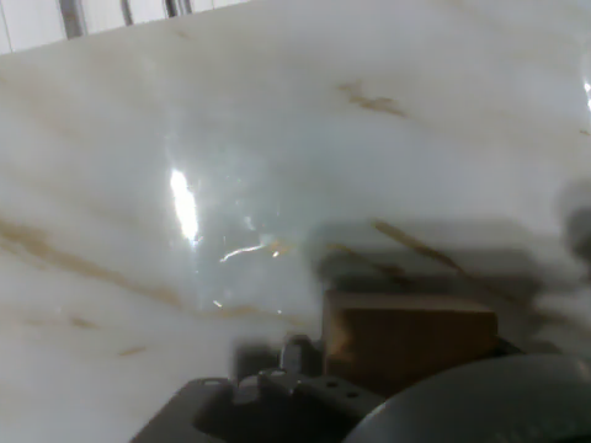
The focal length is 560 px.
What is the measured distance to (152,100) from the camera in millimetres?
245

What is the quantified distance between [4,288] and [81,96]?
89 mm

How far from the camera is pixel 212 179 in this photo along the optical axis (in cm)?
24.5

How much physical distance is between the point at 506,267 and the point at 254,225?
0.114 m

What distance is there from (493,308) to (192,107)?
16.0 cm

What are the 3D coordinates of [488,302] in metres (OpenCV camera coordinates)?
(0.086, 0.036, 0.249)

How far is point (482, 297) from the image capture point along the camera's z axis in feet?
0.816

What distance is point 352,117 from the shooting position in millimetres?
249

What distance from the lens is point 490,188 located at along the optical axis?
9.85 inches

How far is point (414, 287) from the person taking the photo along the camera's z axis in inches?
9.75

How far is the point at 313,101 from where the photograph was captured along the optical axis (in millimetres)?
248

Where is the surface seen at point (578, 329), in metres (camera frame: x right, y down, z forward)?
(0.126, 0.048, 0.250)

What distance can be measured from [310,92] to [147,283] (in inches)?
4.36

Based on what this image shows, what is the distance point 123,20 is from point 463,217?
173 millimetres

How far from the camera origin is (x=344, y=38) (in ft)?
0.817

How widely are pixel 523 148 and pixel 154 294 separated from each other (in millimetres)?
177

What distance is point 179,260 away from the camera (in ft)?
0.799

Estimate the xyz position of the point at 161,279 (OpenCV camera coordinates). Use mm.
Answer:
(-58, 26, 243)
